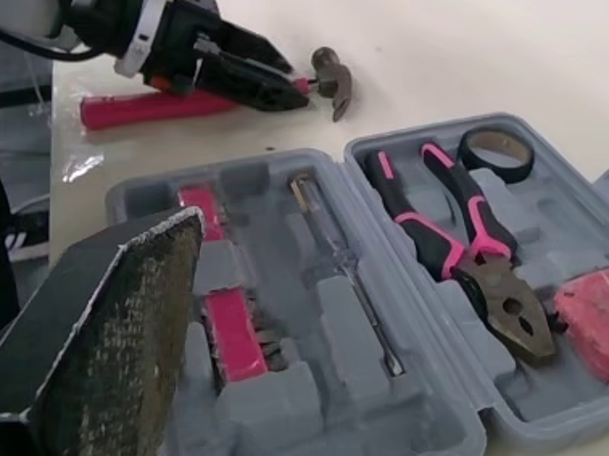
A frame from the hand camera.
How big is the depth gap between point (63, 107) and point (410, 286)? A rough figure will do. The front-to-back separation from point (410, 286) back to point (63, 107) is 6 inches.
Estimate depth: the open grey plastic tool case seen at (281, 448). A rough figure will do. The estimated depth of the open grey plastic tool case seen at (281, 448) from the camera is 9 inches.
I'd like the distance from the camera to point (580, 152). A rough figure will do. The distance from the camera to point (580, 152) comes out to 15 inches.
